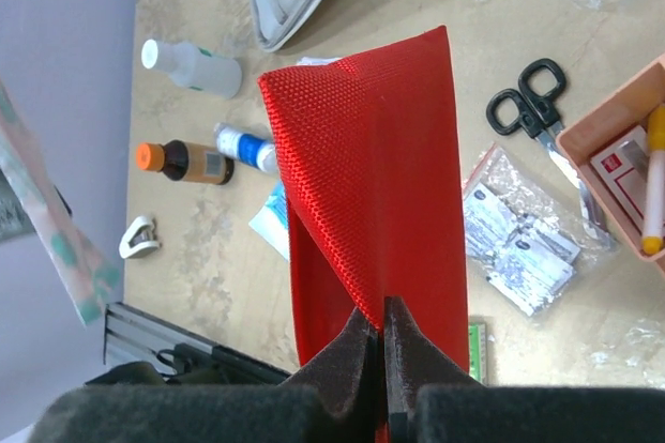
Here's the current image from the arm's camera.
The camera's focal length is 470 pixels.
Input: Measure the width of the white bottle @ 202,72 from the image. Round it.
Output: Approximately 4 centimetres.
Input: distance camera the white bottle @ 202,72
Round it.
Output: Approximately 49 centimetres.
